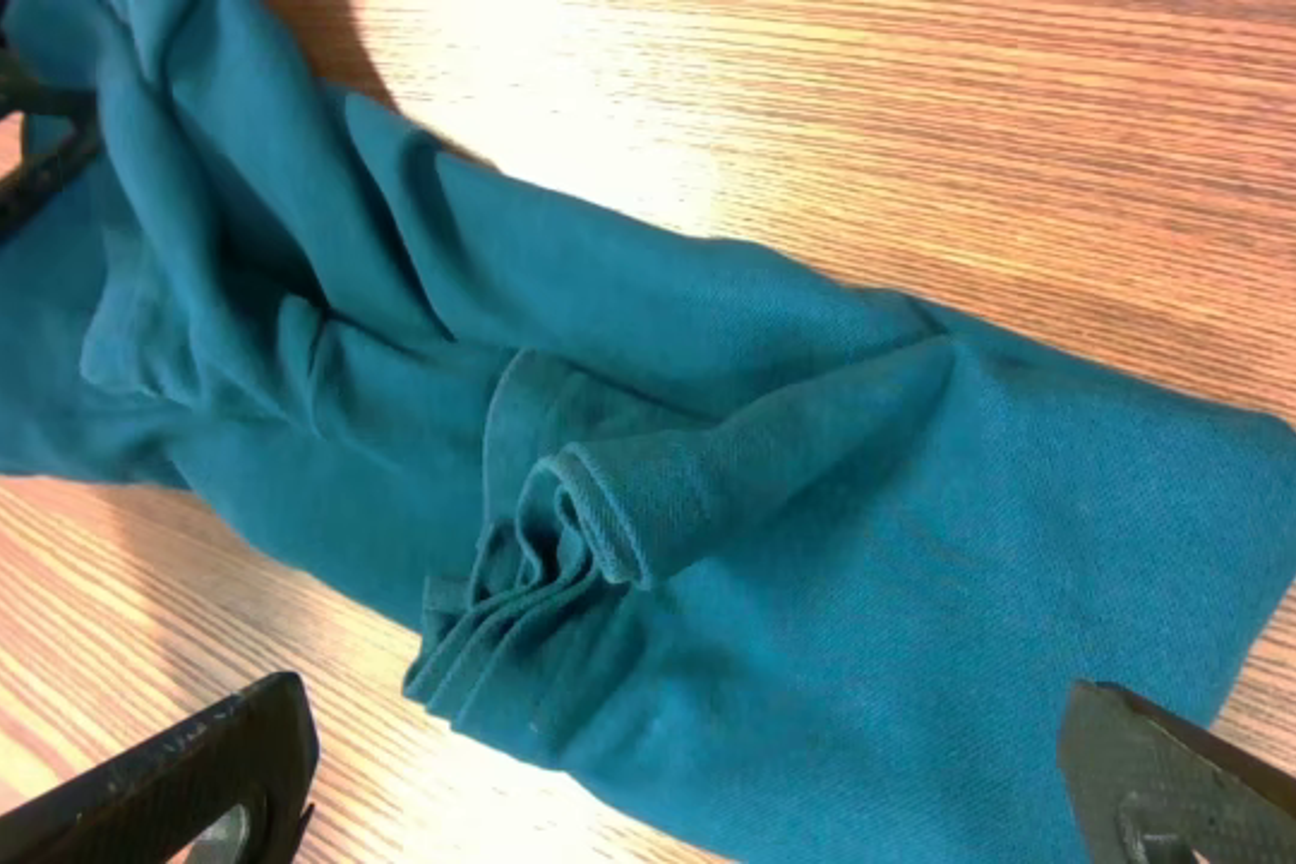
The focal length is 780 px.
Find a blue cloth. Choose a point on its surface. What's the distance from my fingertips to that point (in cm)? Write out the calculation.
Where the fingertips would meet: pixel (701, 715), depth ≈ 9.5 cm
Blue cloth: pixel (1050, 536), depth ≈ 20.2 cm
Ahead = object depth - fingertip depth = 20.2 - 9.5 = 10.7 cm
Right of the fingertips ≈ 9.0 cm
Down from the fingertips ≈ -0.7 cm
Straight-line distance = √(ahead² + right² + down²) = √(10.7² + 9.0² + (-0.7)²) = 14.0 cm
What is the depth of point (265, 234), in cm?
28.7
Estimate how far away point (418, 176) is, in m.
0.264
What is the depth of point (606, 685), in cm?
23.7
